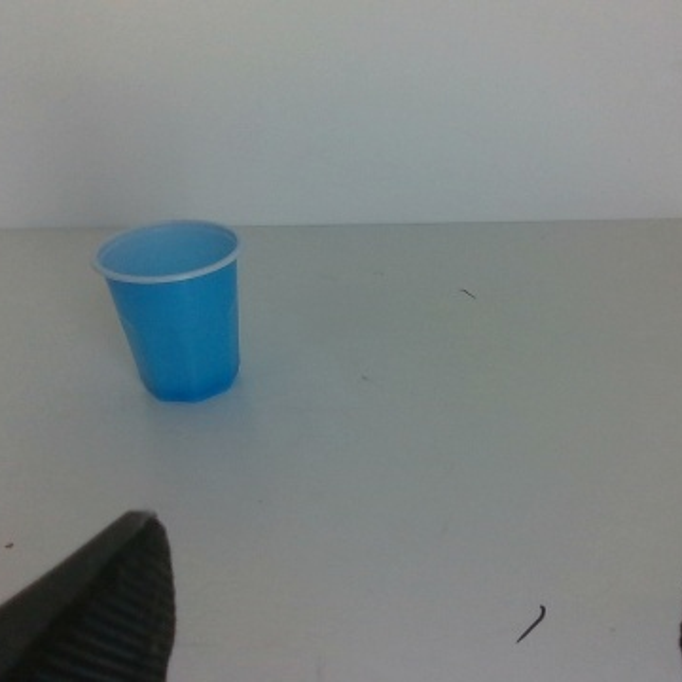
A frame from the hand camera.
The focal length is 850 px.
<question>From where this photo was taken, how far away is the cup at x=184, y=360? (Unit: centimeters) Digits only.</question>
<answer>42.9</answer>
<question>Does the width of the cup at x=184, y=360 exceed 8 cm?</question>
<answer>no</answer>
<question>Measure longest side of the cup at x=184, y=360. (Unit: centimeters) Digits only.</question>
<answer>9.2</answer>
